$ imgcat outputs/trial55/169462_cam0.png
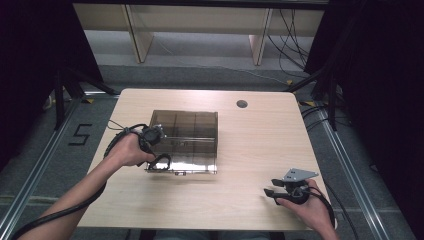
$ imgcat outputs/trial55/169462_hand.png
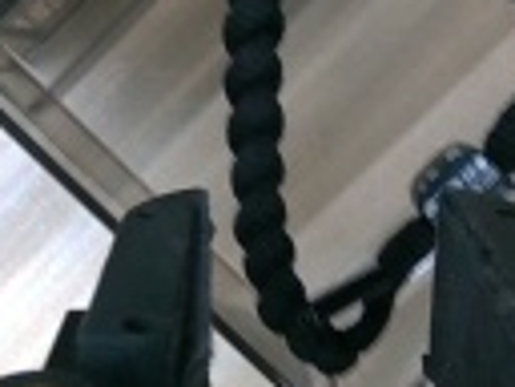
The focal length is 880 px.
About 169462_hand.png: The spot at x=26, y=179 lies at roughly 17.8 centimetres from the camera.
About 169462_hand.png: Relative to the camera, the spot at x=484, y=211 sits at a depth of 9.7 centimetres.
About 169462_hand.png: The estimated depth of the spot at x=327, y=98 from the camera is 17.3 centimetres.
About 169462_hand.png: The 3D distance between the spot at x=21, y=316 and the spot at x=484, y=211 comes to 11.5 centimetres.
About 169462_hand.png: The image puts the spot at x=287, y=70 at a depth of 17.2 centimetres.
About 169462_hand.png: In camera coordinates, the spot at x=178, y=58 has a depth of 17.3 centimetres.
